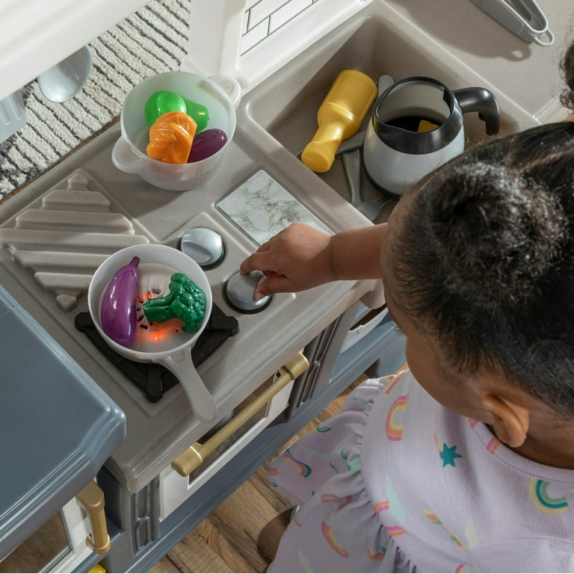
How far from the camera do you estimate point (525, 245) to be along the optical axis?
43 centimetres

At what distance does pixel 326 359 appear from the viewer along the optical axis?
1.13 meters

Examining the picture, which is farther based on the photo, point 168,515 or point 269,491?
point 269,491

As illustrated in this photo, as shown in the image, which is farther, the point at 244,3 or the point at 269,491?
the point at 269,491

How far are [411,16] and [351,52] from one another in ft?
0.36

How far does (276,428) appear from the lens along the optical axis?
51.0 inches

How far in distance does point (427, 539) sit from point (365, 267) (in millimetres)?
301

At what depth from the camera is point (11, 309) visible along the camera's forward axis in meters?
0.54

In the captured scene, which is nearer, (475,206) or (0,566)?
(475,206)

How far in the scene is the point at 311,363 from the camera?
1.09 metres

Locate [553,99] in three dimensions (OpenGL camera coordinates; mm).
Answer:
(372, 262, -1055)

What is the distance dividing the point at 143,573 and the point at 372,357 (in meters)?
0.53

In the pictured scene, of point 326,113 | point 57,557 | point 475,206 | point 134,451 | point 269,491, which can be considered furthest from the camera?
point 269,491

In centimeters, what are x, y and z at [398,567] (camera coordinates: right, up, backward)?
(13, -33, -88)

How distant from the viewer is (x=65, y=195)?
834 millimetres

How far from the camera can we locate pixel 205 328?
0.79 metres

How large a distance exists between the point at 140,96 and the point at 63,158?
692 mm

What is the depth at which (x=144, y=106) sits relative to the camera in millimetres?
859

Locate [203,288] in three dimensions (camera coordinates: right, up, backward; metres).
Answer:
(-0.09, 0.00, -0.78)

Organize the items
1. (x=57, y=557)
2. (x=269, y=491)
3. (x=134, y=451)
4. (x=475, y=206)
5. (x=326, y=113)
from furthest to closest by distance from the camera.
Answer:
(x=269, y=491)
(x=326, y=113)
(x=57, y=557)
(x=134, y=451)
(x=475, y=206)

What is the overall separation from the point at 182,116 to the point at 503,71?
0.51 metres

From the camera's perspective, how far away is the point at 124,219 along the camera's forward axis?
83 centimetres

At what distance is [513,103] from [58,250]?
619 millimetres
